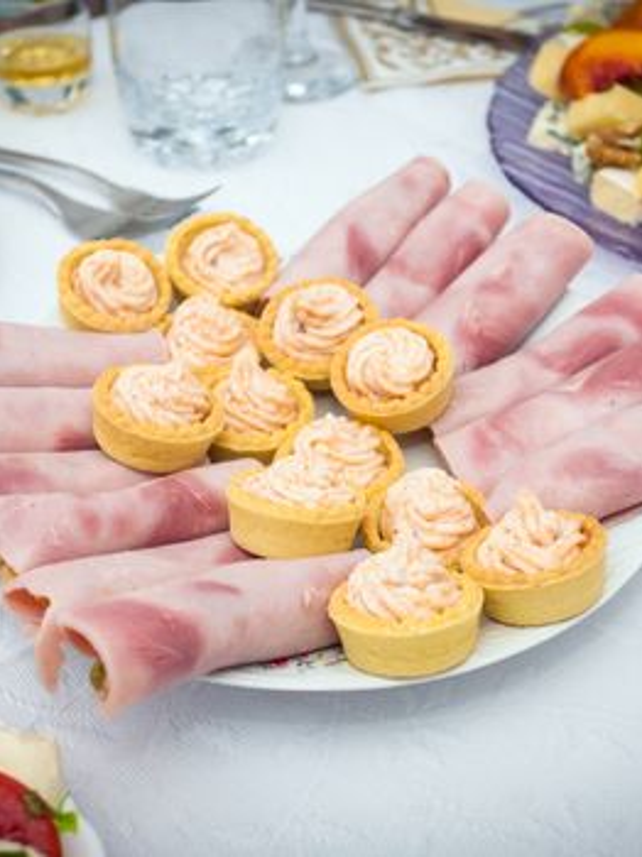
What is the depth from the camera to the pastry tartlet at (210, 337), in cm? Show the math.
Opposite edges: (163, 333), (254, 333)
Actual size across the view ≈ 3.3 cm
Size in pixels = 254 - 163 = 91 px
Focal length ≈ 1390 px
Distance from the camera = focal length × actual size / size in pixels = 1390 × 3.3 / 91 = 50.4 cm
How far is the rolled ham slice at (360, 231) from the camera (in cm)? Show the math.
Opposite edges: (272, 289), (447, 171)
Actual size across the view ≈ 8.7 cm
Size in pixels = √((447 - 272)² + (289 - 171)²) = 211 px
Distance from the camera = focal length × actual size / size in pixels = 1390 × 8.7 / 211 = 57.3 cm
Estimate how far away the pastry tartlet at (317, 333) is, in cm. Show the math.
Opposite edges: (344, 278), (280, 369)
Actual size across the view ≈ 4.0 cm
Size in pixels = √((344 - 280)² + (369 - 278)²) = 111 px
Distance from the camera = focal length × actual size / size in pixels = 1390 × 4.0 / 111 = 50.1 cm
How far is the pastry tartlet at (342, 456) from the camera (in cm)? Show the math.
Opposite edges: (293, 430), (400, 475)
Actual size across the view ≈ 3.8 cm
Size in pixels = √((400 - 293)² + (475 - 430)²) = 116 px
Distance from the camera = focal length × actual size / size in pixels = 1390 × 3.8 / 116 = 45.5 cm
